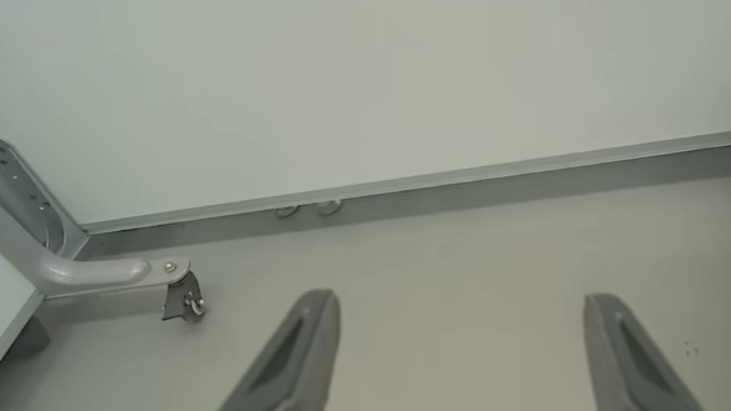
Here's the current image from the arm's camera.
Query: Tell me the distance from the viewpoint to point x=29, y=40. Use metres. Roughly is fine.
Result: 0.81 metres
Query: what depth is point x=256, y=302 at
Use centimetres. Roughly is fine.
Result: 86 centimetres
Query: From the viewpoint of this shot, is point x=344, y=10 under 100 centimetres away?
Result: Yes
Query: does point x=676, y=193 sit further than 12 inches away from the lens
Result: Yes
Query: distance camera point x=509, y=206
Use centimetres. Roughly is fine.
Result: 85 centimetres
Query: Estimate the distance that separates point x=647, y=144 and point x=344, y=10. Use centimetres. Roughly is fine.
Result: 39 centimetres
